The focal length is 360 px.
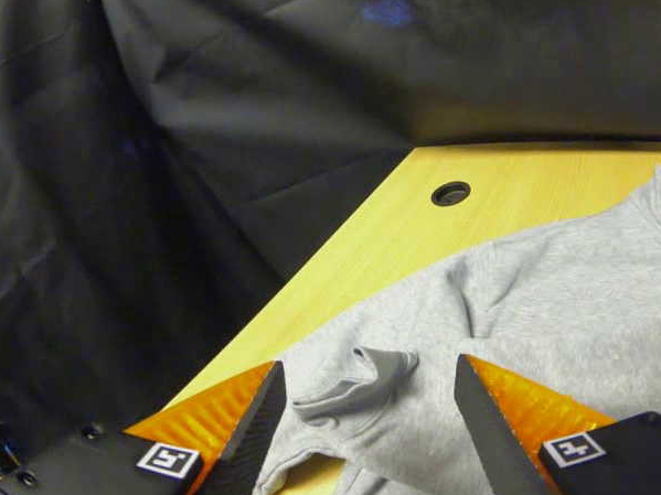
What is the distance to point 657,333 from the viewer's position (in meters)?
0.161

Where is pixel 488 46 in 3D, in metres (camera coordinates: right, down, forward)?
(0.176, -0.258, 0.312)

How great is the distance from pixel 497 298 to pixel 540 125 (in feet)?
0.866

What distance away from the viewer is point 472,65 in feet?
1.125

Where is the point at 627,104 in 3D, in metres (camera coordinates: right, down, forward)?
(0.327, -0.175, 0.257)

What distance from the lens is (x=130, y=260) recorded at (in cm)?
64.2

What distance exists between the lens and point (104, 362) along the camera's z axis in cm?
60.7

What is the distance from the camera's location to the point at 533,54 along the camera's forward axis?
28.6 cm

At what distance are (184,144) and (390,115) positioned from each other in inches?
15.30

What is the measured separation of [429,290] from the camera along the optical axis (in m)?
0.301

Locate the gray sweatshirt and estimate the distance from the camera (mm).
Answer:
(608, 332), 191 mm

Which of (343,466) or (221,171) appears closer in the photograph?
(343,466)

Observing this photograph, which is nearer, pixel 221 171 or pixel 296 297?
pixel 296 297

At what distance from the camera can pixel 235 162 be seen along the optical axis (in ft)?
1.985

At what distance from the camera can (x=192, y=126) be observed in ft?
1.868

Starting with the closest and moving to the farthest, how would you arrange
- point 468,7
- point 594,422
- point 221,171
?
point 594,422 → point 468,7 → point 221,171

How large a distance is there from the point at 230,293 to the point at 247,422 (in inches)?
27.86

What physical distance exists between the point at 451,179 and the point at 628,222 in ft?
0.795

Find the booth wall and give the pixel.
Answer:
[99, 142]

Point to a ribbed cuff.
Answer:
[365,381]
